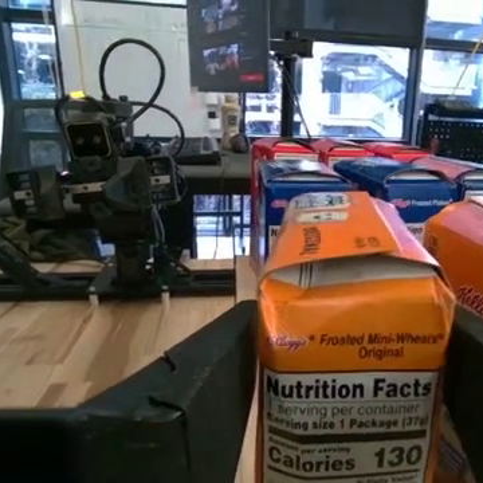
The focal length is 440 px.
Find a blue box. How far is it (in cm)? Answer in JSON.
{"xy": [416, 188], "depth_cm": 21.8}
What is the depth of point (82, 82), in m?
2.85
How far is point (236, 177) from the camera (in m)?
1.10
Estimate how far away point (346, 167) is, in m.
0.25
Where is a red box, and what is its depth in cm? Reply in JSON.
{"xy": [333, 149], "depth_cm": 34.9}
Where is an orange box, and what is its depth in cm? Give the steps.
Pixel: (350, 356)
Edge pixels: (258, 336), (447, 338)
Apparent size = √((447 − 258)² + (338 − 336)²) = 189 px
True size ≈ 3.7 cm
Depth = focal length × true size ÷ apparent size = 440 × 3.7 ÷ 189 = 8.6 cm
